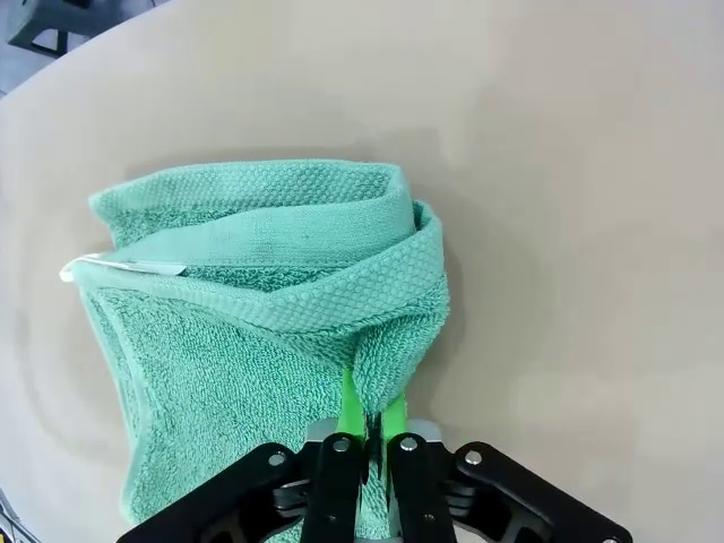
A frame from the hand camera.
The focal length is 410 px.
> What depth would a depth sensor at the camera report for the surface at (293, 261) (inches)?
approximately 5.2 inches
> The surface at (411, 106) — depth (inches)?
approximately 5.5 inches
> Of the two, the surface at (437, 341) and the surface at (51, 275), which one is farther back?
the surface at (51, 275)
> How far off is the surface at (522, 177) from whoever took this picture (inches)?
approximately 5.3 inches
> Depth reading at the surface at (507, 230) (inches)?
approximately 5.5 inches
